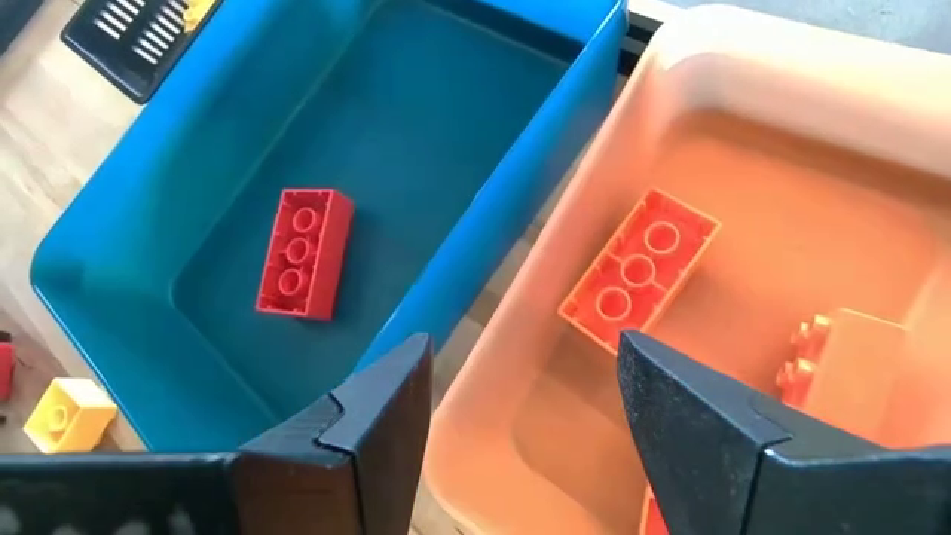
Is the red block at (x=315, y=210) too wide to fit in a gripper that opens to 9 cm? Answer in JSON.
Answer:
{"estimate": false}
With an aperture of 1.6 cm, is the gripper too narrow for the orange block at (x=639, y=272)? Answer in JSON.
Answer:
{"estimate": true}
State whether the red block at (x=315, y=210) lies to the right or left of the orange bin at (x=777, y=125) as seen in the image. Answer in JSON.
Answer:
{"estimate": "left"}
To reach the small yellow-orange block at (x=75, y=413), which way would the orange block at (x=639, y=272) need to slide across the image, right or left? Answer in JSON.
Answer:
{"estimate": "left"}
In the displayed image, does the orange bin at (x=777, y=125) lie down or up relative to the orange block at (x=639, y=272)? Answer in JSON.
Answer:
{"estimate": "up"}
The red block at (x=315, y=210) stays where it is. Does the orange bin at (x=777, y=125) need to move up or down in the image to get there? Answer in JSON.
Answer:
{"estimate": "down"}
As seen in the frame, should the red block at (x=315, y=210) be carried up or down to reach the small yellow-orange block at (x=75, y=413)? Answer in JSON.
Answer:
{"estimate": "down"}
